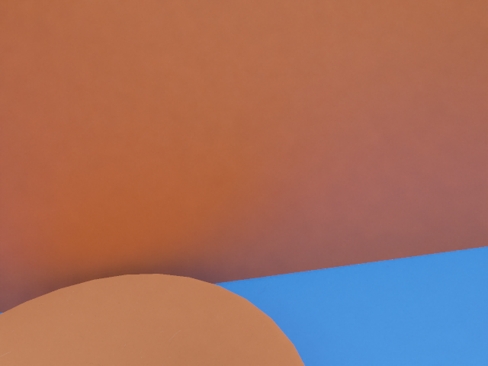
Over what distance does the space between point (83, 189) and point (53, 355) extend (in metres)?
0.071

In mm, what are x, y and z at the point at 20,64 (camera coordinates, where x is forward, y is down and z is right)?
(206, -45, -84)

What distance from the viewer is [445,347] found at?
0.200 m

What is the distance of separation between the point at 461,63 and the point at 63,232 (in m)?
0.180

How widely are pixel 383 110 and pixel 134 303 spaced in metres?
0.132

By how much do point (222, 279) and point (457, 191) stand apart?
0.112 meters

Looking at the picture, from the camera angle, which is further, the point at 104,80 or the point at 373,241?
the point at 373,241

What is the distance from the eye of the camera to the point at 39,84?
0.210 m

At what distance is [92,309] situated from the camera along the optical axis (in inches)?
9.53

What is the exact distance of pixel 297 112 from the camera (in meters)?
0.210

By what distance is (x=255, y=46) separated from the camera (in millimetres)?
197

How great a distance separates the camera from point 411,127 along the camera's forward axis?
0.691ft

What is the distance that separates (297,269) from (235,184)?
53 millimetres

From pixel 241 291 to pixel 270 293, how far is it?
1.4 centimetres

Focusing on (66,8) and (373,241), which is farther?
(373,241)

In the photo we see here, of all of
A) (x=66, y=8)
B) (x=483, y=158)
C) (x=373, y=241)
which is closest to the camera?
(x=66, y=8)

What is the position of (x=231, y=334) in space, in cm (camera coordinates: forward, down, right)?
(21.0, 5.8, -0.5)

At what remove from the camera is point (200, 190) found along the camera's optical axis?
232 millimetres

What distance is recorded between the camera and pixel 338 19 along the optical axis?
190mm

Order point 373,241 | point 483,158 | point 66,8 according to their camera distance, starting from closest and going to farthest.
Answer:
point 66,8 < point 483,158 < point 373,241

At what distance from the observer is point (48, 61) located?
205mm

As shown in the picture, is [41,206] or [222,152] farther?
[41,206]

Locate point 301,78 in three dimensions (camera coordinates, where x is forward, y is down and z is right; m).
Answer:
(0.203, -0.039, 0.021)
